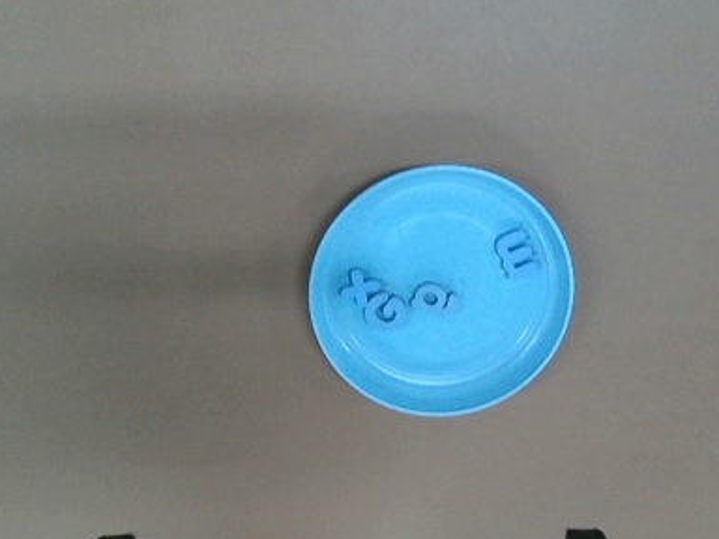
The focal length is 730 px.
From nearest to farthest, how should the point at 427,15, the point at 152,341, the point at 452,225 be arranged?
the point at 427,15 → the point at 452,225 → the point at 152,341

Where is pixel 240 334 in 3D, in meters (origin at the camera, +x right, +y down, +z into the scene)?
(-0.092, 0.051, 0.573)

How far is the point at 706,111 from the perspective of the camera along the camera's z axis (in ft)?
1.688

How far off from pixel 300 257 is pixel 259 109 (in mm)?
113

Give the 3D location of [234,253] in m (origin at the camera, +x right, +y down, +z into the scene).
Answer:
(-0.093, -0.012, 0.553)

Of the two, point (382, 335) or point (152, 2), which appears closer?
point (152, 2)

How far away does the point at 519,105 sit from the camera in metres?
0.516

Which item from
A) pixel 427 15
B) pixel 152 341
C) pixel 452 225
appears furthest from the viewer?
pixel 152 341

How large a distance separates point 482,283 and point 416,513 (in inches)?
8.55

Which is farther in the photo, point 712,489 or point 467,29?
point 712,489

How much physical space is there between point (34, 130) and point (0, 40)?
63 millimetres

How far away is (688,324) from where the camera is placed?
565 mm

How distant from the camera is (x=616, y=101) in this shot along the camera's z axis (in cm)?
51.4

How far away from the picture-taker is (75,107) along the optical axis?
0.522 meters

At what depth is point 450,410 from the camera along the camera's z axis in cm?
56.3

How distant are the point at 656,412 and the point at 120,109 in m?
0.481

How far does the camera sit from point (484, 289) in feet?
1.816

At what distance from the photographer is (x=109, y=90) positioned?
20.41 inches

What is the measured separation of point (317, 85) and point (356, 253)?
4.90 inches

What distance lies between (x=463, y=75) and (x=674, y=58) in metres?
0.151

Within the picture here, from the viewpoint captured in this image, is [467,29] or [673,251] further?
[673,251]

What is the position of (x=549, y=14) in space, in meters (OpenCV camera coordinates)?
(0.132, -0.177, 0.497)

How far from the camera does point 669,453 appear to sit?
23.66 inches
